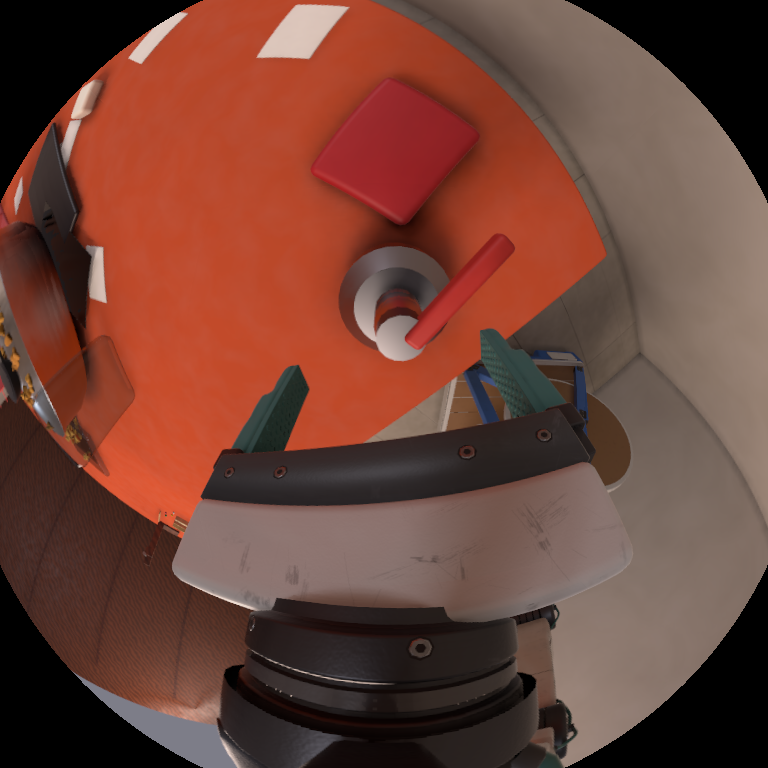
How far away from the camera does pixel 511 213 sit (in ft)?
0.61

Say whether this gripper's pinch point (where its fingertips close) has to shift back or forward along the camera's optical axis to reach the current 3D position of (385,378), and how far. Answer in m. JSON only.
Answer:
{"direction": "forward", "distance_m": 0.151}

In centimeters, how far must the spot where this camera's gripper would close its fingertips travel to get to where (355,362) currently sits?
14.2

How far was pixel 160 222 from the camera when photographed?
16.9 centimetres

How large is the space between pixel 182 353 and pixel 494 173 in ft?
1.39

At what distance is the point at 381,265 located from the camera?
0.18 metres

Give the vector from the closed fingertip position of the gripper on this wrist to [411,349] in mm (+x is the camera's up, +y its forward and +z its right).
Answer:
(8, 9, 15)

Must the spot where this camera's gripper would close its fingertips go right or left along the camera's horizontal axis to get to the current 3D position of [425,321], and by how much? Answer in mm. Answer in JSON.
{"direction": "right", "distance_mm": 21}

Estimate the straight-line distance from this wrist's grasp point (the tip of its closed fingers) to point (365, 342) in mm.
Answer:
83

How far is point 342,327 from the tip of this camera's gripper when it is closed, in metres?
0.13

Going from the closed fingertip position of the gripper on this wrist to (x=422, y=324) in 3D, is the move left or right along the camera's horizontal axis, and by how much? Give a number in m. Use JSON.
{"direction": "right", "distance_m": 0.020}

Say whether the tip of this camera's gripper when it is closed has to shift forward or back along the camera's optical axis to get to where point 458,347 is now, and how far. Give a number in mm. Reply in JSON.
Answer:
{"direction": "forward", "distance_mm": 125}

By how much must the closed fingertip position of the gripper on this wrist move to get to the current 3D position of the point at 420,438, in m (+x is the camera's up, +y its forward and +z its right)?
(-0.028, -0.087, 0.007)

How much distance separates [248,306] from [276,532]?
0.26 metres

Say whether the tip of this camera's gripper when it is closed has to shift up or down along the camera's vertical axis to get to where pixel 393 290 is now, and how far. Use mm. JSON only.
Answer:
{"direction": "up", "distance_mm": 57}

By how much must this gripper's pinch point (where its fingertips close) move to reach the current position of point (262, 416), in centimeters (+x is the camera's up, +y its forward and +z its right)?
(-3.0, -3.8, -6.2)

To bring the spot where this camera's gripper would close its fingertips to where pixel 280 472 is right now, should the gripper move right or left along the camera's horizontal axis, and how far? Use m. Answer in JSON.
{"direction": "left", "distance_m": 0.032}

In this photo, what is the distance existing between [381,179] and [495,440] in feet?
0.68

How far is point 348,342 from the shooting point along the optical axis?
27.4cm

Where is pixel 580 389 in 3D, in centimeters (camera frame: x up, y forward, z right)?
(-2.2, 82.2, 79.4)
